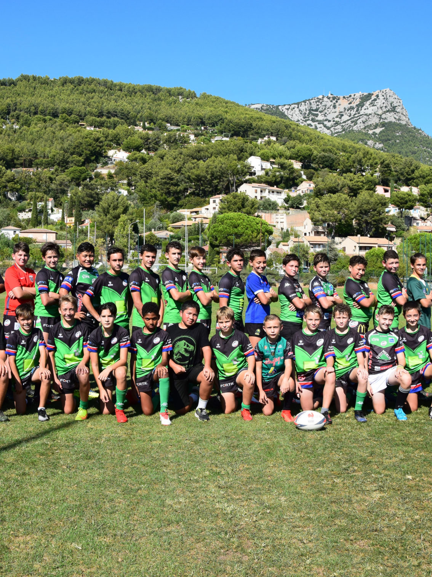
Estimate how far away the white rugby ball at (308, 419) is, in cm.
559.4
